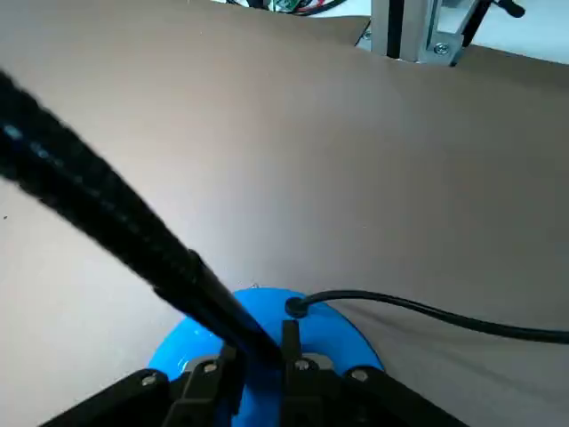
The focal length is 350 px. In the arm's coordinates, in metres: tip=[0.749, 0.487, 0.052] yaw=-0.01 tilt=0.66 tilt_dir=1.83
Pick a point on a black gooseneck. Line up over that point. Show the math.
Black gooseneck: pixel (200, 290)
Going straight down, the gripper lands at: (266, 335)
Offset right in the image ≈ 0.010 m (measured parallel to the ground, though from here the point appears left of the landing spot)
Offset up in the image ≈ -0.008 m (measured parallel to the ground, though from here the point appears above the landing spot)
Image right, in the arm's axes = (cos(yaw), sin(yaw)) = (cos(-0.01), sin(-0.01)) = (1.000, -0.010)
Image up, in the arm's axes = (-sin(yaw), cos(yaw)) = (0.010, 1.000)
Move = offset right × image right + offset up × image up = 0.010 × (1.000, -0.010) + (-0.008) × (0.010, 1.000) = (0.010, -0.008) m
Goal = tip + move = (0.749, 0.487) + (0.010, -0.008) = (0.759, 0.479) m
Distance to move = √(0.010² + (-0.008)²) = 0.013 m
Lined up to begin with (within 0.02 m)? 0.013 < 0.02, so yes
